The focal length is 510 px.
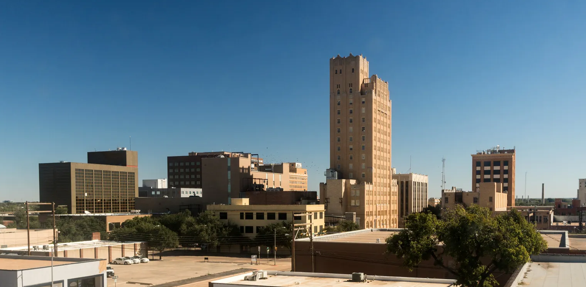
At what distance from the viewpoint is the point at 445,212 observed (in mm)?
40824

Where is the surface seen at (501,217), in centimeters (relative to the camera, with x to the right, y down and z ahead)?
(1596, 563, 3914)

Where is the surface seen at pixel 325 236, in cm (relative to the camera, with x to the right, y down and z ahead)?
(415, 1199, 6622)

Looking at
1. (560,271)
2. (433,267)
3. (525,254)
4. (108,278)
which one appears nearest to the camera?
(525,254)

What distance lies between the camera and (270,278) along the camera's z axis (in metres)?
43.2

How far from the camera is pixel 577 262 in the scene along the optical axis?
152 feet

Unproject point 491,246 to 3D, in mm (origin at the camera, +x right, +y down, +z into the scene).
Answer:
(13765, 7175, 35540)

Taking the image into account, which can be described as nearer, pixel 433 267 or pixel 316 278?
pixel 316 278

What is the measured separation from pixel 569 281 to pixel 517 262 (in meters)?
5.86

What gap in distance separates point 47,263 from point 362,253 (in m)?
31.9

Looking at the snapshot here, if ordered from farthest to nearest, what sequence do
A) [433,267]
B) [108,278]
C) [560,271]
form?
[108,278], [433,267], [560,271]

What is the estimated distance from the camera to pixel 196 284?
69807 millimetres

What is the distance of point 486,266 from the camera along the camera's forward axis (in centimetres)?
3876

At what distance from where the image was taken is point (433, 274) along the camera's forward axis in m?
52.6

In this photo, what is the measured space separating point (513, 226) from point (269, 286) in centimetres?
1840

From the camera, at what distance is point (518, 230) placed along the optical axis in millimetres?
36957

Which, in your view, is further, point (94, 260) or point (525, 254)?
point (94, 260)

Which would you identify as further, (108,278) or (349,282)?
(108,278)

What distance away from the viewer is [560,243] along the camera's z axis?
185 ft

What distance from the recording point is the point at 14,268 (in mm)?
44839

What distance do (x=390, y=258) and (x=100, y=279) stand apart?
29.2 meters

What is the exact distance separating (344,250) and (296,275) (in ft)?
50.7

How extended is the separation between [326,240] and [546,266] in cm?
2579
